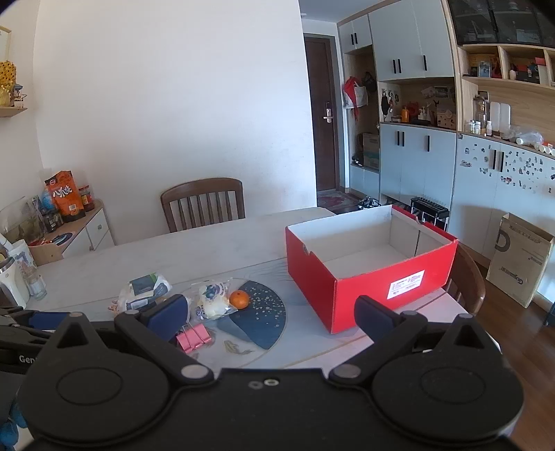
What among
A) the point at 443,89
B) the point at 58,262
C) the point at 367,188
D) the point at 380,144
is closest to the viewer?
the point at 58,262

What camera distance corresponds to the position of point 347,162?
321.9cm

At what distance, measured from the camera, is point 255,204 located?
1.55m

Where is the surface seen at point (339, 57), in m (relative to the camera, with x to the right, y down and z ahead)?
(0.840, -2.265, 2.597)

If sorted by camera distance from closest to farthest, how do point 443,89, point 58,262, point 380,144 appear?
point 58,262 → point 443,89 → point 380,144

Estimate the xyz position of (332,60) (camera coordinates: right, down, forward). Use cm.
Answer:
(77.0, -226.4, 267.9)

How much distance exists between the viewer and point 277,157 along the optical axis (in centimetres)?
147.1

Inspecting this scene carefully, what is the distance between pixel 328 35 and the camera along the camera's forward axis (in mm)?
2463

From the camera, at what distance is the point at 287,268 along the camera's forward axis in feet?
1.83

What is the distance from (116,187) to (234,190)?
68.4cm

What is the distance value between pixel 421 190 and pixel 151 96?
7.598ft

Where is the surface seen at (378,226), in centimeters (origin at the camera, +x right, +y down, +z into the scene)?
(25.8, -2.7, 58.9)

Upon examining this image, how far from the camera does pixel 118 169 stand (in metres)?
1.20

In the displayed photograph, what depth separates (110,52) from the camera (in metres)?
0.91

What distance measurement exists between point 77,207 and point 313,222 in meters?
1.20

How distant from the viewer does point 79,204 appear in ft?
3.44

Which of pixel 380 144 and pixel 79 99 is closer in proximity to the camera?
pixel 79 99

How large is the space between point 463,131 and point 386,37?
4.047ft

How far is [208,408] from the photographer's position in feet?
0.15

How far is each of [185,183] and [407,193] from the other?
209.9cm

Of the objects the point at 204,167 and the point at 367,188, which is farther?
the point at 367,188

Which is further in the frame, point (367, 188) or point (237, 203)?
point (367, 188)

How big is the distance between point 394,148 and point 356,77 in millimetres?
1225
